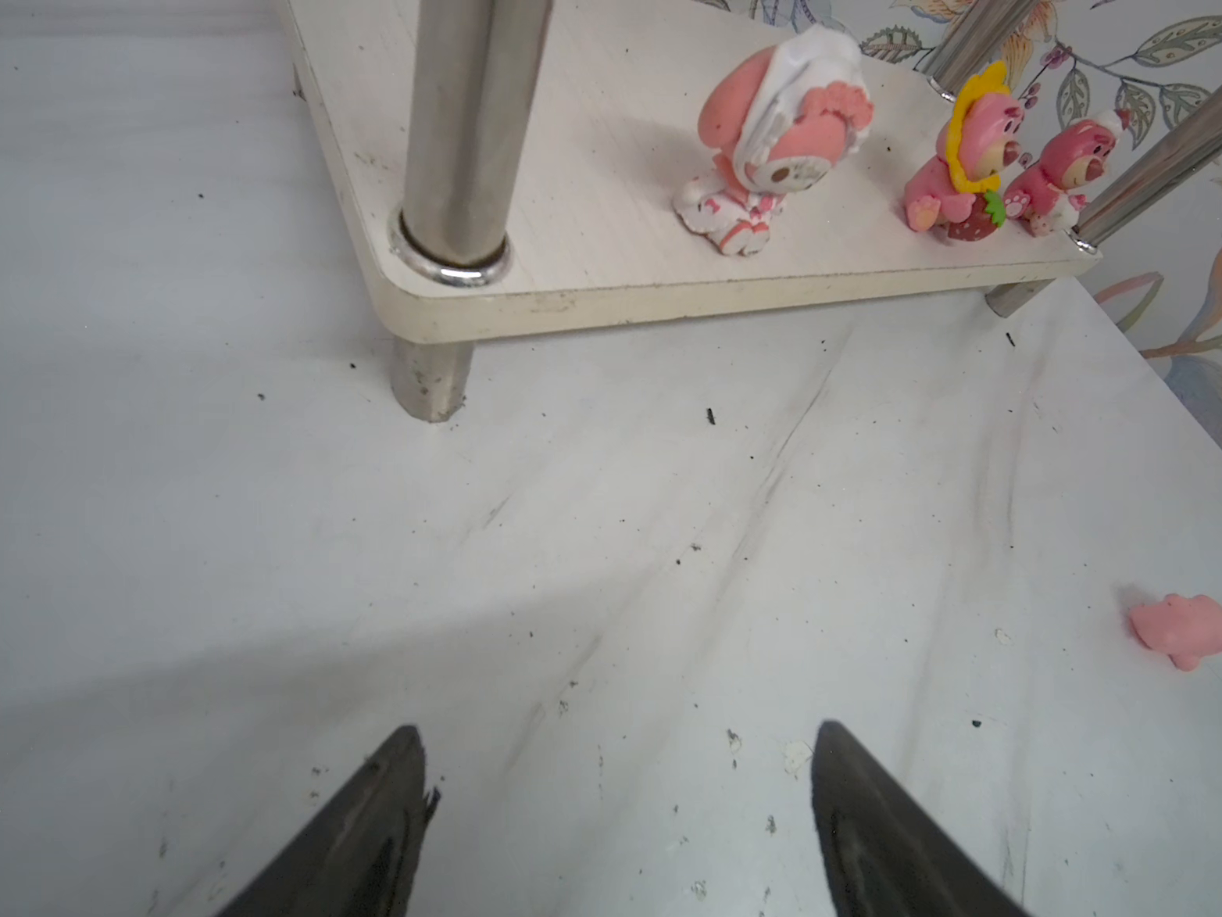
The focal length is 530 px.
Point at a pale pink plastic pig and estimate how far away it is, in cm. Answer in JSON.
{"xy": [1184, 627], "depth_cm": 27.3}
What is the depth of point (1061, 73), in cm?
60.6
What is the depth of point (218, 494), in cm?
14.8
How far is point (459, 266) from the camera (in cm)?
13.2
